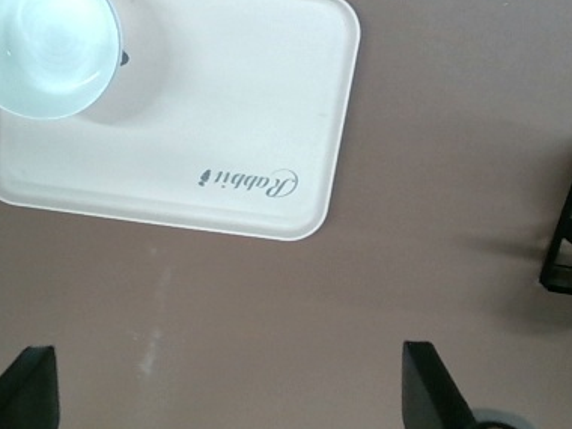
How far are the fingers' ends from the white bowl located at (35, 30)? Don't use digits.

Three hundred eighty millimetres

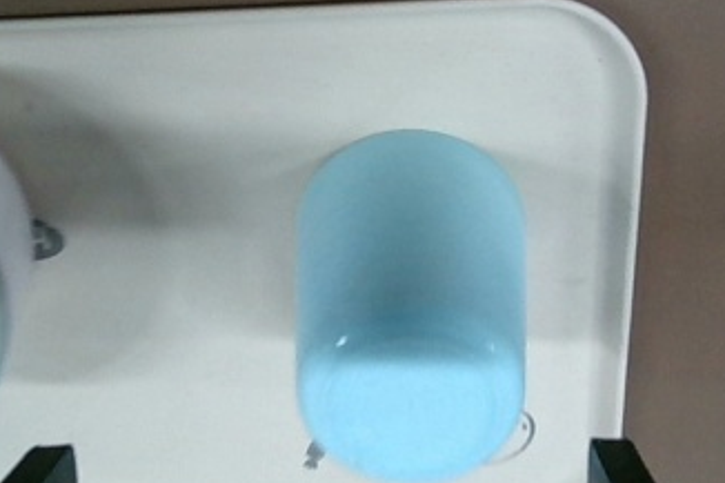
How far are the fingers' ends from the blue cup located at (412, 328)? Don't use digits.

Forty-four millimetres

